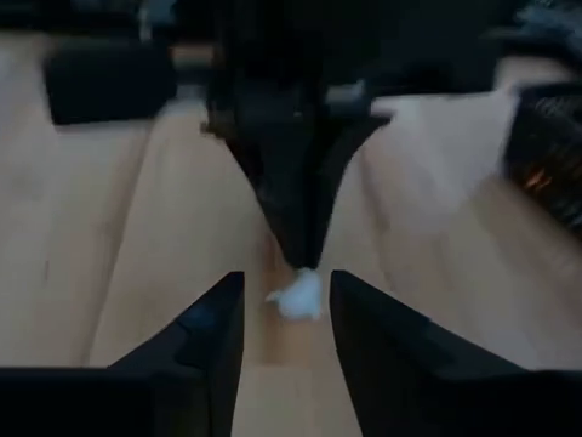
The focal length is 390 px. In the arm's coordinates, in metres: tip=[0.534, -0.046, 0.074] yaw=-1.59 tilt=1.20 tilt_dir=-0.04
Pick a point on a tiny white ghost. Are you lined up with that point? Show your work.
Tiny white ghost: pixel (300, 298)
Where the gripper would land, going straight down: (264, 395)
Error right in the picture: about 0.018 m
Error up in the picture: about 0.045 m
Picture right, in the arm's axes = (cos(yaw), sin(yaw)) = (cos(-1.59), sin(-1.59)) = (-0.019, -1.000)
Picture up, in the arm's axes = (-sin(yaw), cos(yaw)) = (1.000, -0.019)
Move = error right * picture right + error up * picture up = 0.018 * (-0.019, -1.000) + 0.045 * (1.000, -0.019) = (0.045, -0.019) m
Target = tip + move = (0.534, -0.046) + (0.045, -0.019) = (0.579, -0.065) m
Length of the move = sqrt(0.045^2 + (-0.019)^2) = 0.049 m
Lined up (within 0.02 m)? 0.049 >= 0.02, so no
